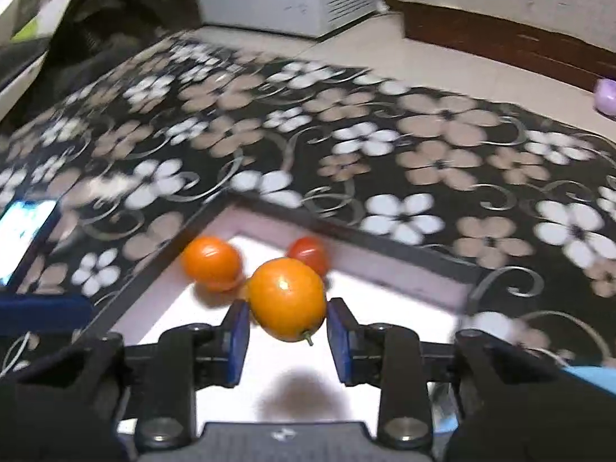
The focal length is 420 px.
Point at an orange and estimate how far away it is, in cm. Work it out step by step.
Position in the image: (286, 296)
Opposite edges: (258, 268), (317, 327)
Apparent span = sqrt((317 - 258)**2 + (327 - 268)**2) = 83 px
Real span ~ 3.0 cm
Depth = focal length * real span / apparent span = 420 * 3.0 / 83 = 15.2 cm
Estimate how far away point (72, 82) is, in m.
1.027
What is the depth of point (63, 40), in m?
1.004
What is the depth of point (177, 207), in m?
0.346
